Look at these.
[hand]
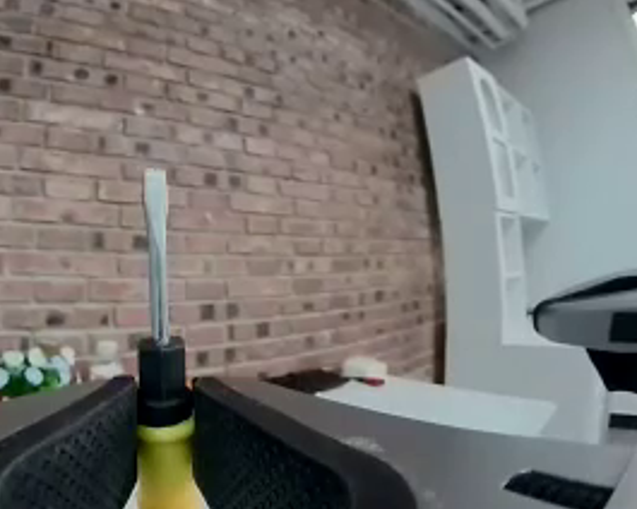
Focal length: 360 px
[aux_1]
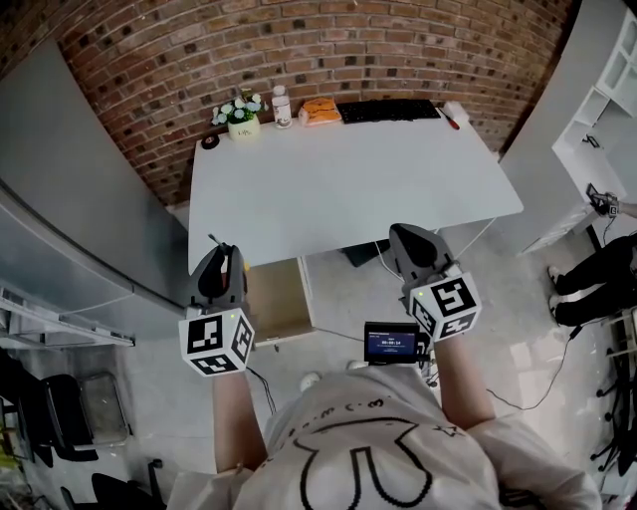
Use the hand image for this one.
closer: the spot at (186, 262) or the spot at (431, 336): the spot at (186, 262)
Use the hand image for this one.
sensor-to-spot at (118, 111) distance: 0.728 meters
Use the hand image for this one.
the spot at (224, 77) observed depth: 0.967 meters
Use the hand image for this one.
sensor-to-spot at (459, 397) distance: 0.971 meters
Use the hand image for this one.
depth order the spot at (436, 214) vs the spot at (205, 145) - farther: the spot at (436, 214)
